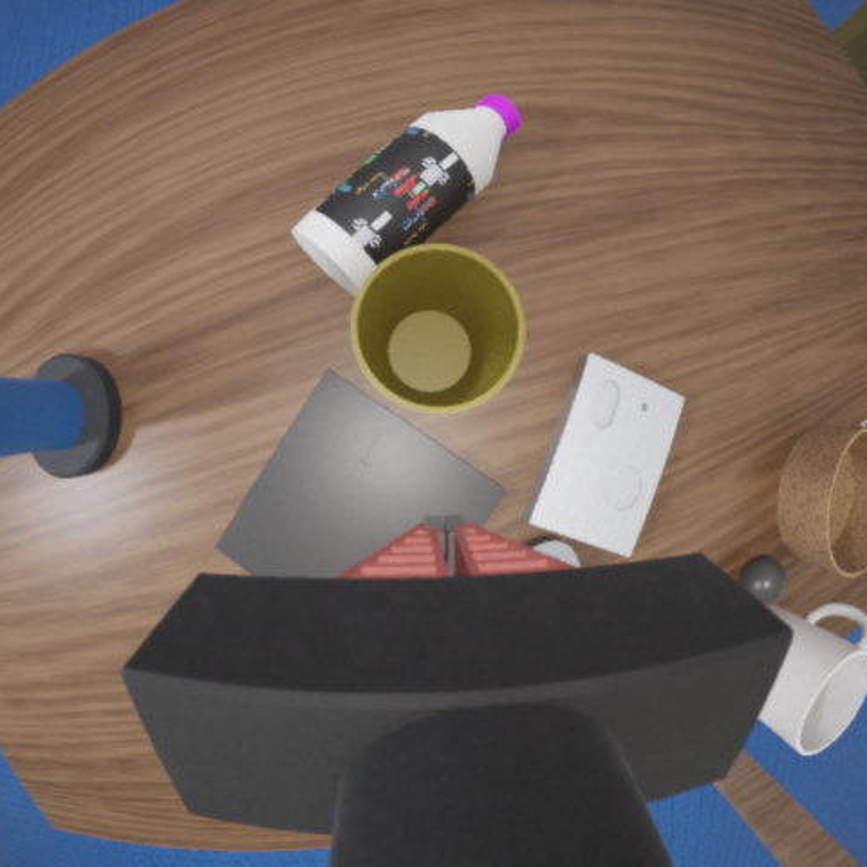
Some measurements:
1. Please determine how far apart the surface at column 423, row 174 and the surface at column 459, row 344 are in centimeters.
About 10.4 centimetres
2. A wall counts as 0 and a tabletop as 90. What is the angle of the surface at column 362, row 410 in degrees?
About 90°
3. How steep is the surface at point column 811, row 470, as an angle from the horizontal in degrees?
About 90°
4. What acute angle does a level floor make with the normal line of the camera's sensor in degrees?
About 86°
